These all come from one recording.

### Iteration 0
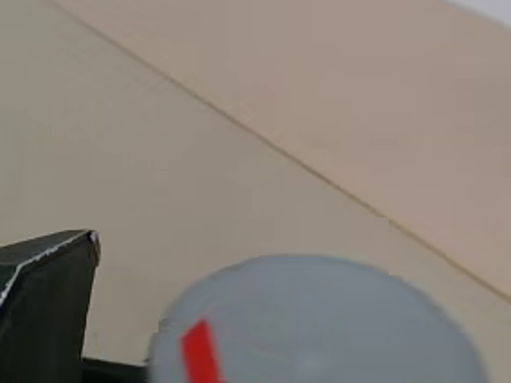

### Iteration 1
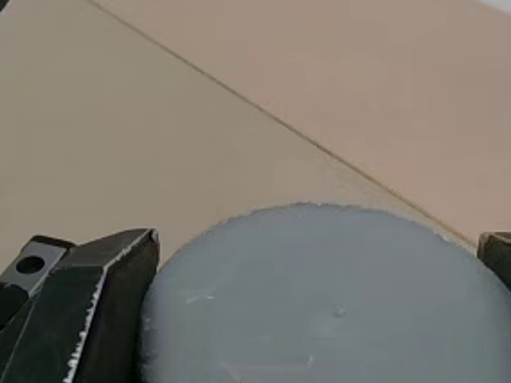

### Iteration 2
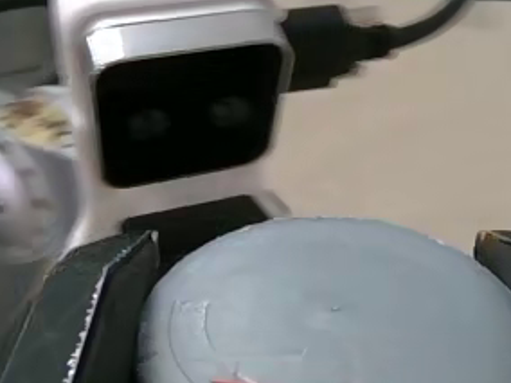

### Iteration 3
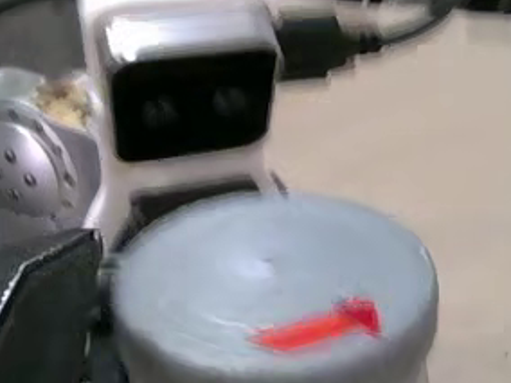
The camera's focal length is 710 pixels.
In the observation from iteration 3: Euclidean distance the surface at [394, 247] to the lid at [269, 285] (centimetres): 2
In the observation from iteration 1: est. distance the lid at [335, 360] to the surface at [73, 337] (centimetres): 3
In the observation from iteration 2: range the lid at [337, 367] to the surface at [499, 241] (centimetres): 3
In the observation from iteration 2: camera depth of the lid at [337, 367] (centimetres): 8
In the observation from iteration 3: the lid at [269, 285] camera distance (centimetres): 11
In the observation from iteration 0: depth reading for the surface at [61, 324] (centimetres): 9
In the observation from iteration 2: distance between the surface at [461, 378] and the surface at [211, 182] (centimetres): 10
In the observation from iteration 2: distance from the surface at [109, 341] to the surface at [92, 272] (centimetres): 1
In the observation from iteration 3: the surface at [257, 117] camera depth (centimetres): 18
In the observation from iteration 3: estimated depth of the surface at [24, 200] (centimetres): 30
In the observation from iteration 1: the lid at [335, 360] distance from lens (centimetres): 8
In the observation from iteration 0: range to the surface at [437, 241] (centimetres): 38
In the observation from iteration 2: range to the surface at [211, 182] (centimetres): 17
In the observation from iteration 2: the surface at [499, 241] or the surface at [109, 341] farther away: surface at [499, 241]
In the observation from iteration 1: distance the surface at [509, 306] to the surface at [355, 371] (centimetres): 2
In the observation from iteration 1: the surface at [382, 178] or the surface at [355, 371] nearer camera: surface at [355, 371]
